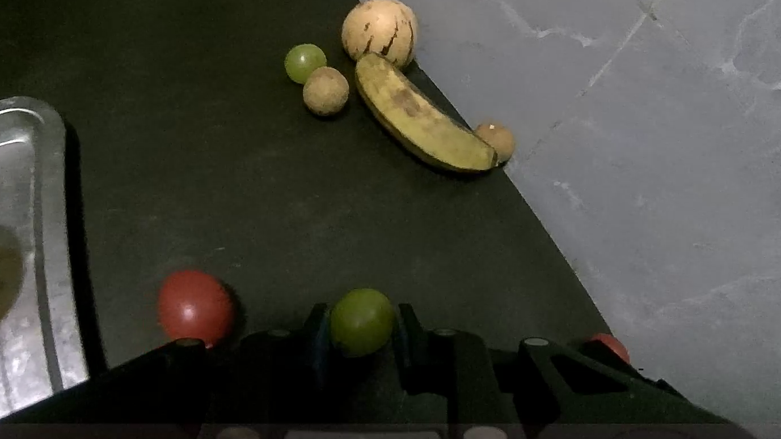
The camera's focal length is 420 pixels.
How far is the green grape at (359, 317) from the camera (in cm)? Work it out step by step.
Physical size ~ 2.4 cm
Edges: (353, 290), (369, 355)
Size in the image = sqrt((369 - 353)**2 + (355 - 290)**2) = 67 px
Depth = focal length * physical size / size in the image = 420 * 2.4 / 67 = 15.0 cm
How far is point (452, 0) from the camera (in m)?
0.265
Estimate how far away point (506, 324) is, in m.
0.206
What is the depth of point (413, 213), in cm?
22.7
